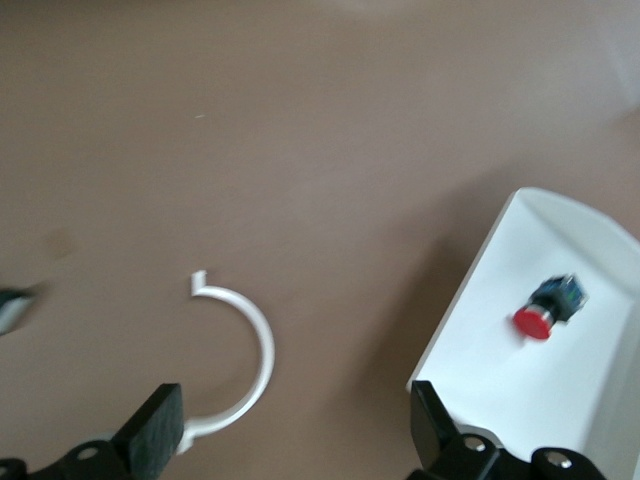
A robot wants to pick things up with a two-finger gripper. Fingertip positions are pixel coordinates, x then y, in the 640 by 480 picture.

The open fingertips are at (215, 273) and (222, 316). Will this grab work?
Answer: Yes

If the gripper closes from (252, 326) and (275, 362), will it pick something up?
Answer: No

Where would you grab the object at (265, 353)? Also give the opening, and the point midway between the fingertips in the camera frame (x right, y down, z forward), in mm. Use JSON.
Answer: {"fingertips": [[251, 350], [278, 349]], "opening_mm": 33, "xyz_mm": [-70, 128, 468]}

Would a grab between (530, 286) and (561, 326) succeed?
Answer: Yes

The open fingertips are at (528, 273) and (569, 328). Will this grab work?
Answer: Yes

